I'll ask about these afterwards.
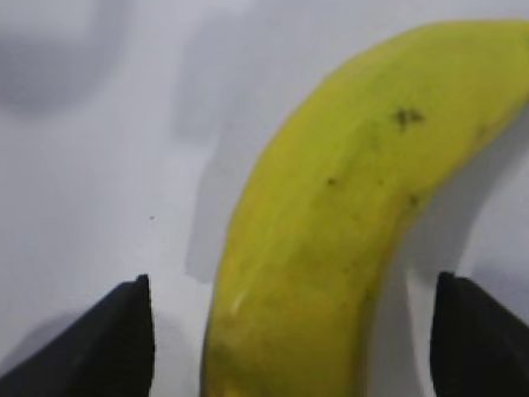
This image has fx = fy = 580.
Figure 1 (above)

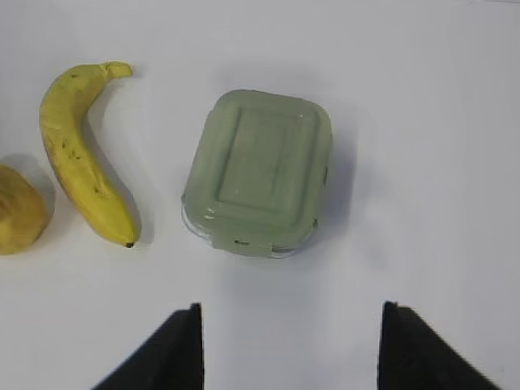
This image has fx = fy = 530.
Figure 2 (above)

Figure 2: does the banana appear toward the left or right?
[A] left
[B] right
A
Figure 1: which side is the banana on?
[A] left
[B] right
B
